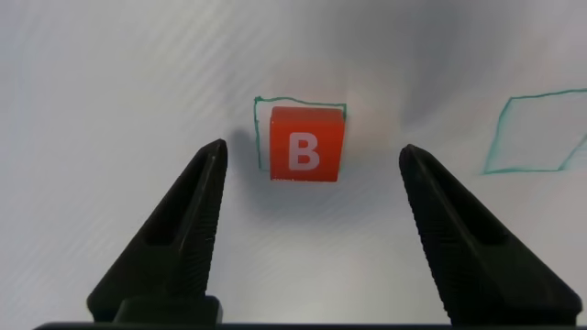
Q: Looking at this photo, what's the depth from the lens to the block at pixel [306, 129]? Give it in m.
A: The camera is 0.119 m from the block at pixel [306, 129].
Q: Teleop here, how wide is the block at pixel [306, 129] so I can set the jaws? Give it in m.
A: The block at pixel [306, 129]: about 0.030 m.
